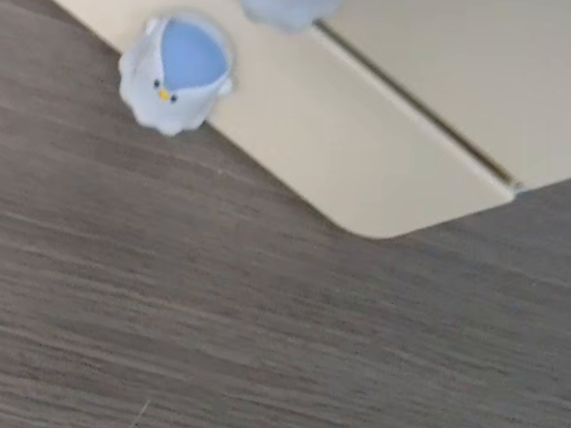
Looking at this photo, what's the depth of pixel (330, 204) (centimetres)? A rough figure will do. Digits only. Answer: 22
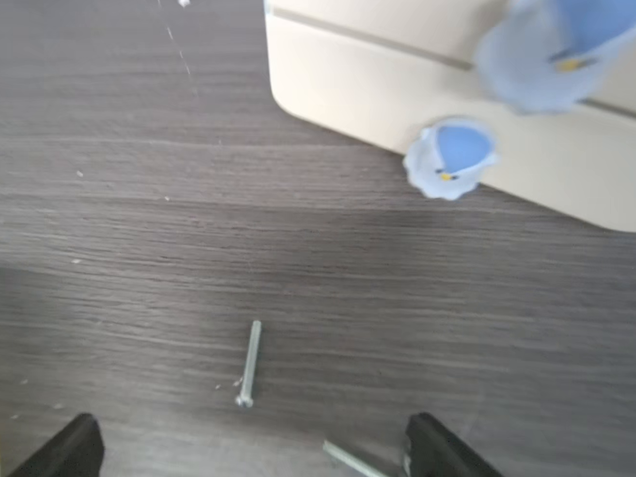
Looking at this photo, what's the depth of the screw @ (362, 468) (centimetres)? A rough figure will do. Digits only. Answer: 13
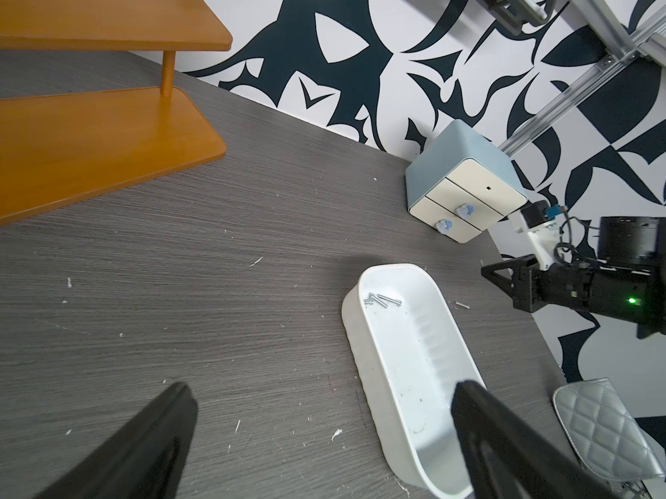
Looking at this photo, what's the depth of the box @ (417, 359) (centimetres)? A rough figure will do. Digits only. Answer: 44
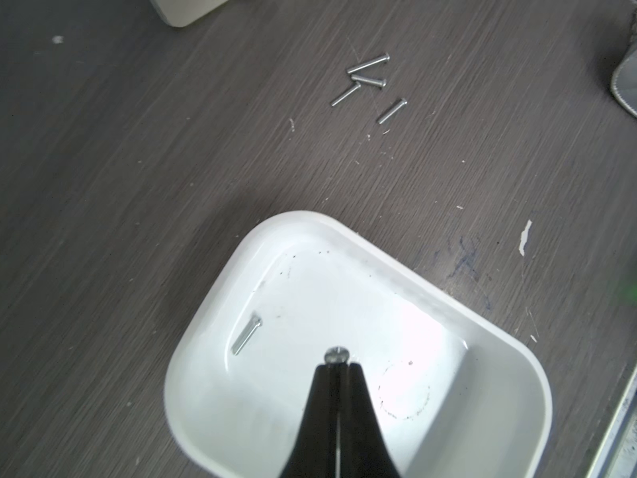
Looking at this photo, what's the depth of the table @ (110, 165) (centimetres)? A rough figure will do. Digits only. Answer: 23
